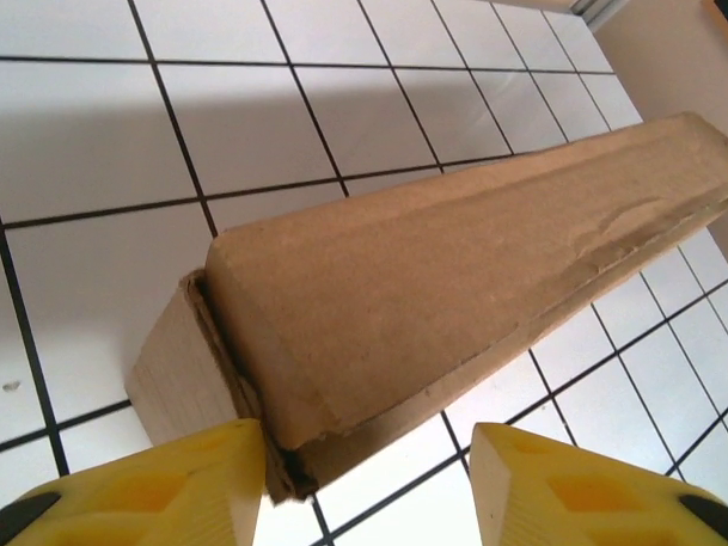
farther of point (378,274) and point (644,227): point (644,227)
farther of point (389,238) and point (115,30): point (115,30)
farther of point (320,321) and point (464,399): point (464,399)
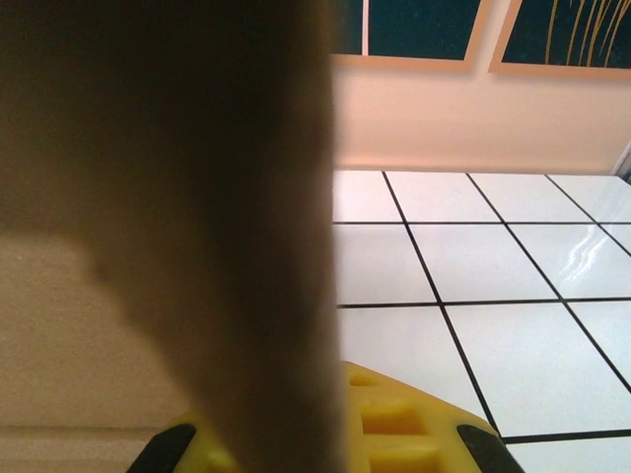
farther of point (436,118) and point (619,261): point (436,118)
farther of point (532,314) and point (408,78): point (408,78)
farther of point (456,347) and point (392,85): point (392,85)
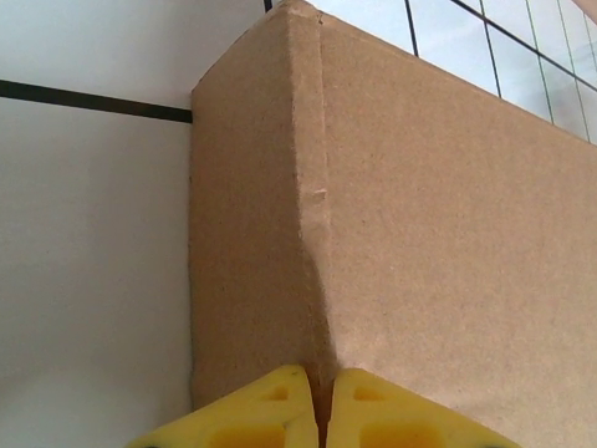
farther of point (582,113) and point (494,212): point (582,113)
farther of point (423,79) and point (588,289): point (588,289)
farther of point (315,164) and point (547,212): point (547,212)
